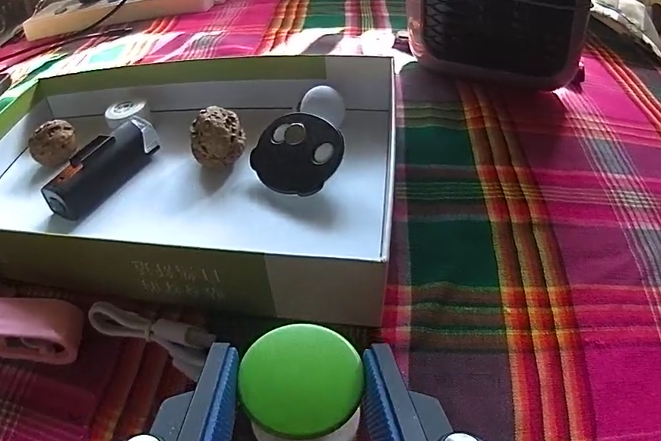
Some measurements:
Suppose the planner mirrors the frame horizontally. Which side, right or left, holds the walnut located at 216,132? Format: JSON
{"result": "right"}
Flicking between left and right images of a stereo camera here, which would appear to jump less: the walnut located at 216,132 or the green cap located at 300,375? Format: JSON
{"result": "the walnut"}
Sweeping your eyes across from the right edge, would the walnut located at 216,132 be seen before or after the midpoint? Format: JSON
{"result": "after"}
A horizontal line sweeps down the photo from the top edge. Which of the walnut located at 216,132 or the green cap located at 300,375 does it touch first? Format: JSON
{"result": "the walnut"}
